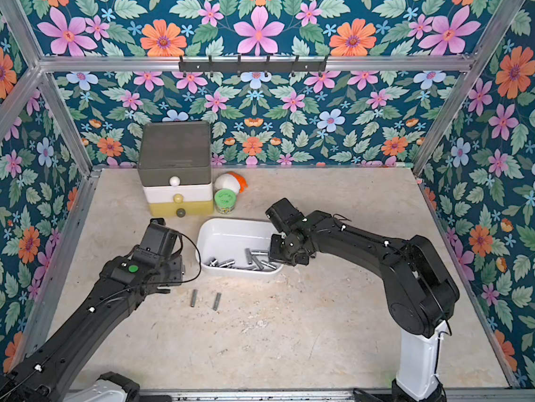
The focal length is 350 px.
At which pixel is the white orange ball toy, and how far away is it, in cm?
(231, 181), 112.1 cm
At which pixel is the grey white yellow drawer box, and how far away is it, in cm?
(175, 166), 94.2 cm
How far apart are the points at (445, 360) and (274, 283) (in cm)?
44.9
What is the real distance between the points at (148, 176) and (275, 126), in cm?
45.5
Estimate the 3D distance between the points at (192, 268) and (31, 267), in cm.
44.8
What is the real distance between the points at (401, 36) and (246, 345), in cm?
88.9
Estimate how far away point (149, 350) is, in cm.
84.3
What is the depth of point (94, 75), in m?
0.993
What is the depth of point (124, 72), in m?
0.988
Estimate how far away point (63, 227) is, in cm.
112.6
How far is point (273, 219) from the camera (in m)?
0.802
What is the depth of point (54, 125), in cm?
108.0
